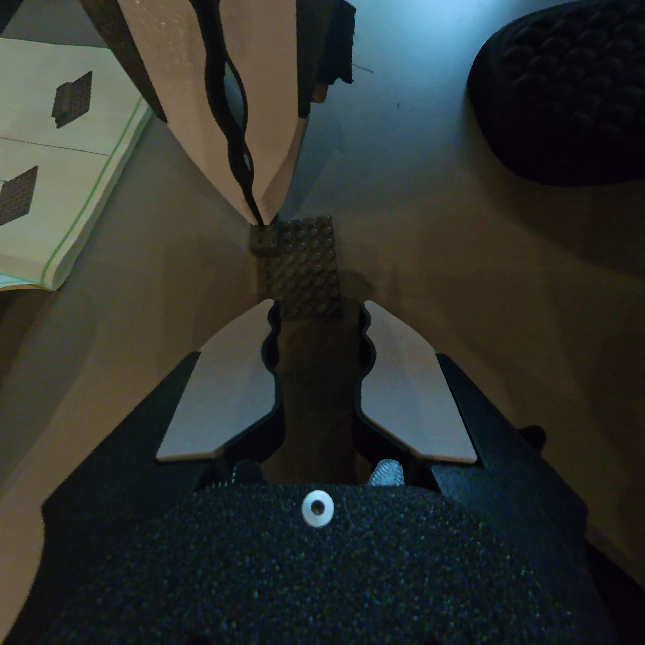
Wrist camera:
| the point at [352, 267] z-depth | 162 mm |
| farther from lens, the small dark brick at [264, 241] or the point at [378, 426] | The small dark brick at [264, 241] |
| distance between the dark grey studded lego plate at [302, 267] and the small dark brick at [264, 241] | 26 mm |
| depth of the point at [617, 345] | 139 mm |
| the point at [205, 213] depth value | 178 mm |
| the dark grey studded lego plate at [302, 267] depth estimate | 161 mm |
| depth to the point at [276, 386] | 79 mm |
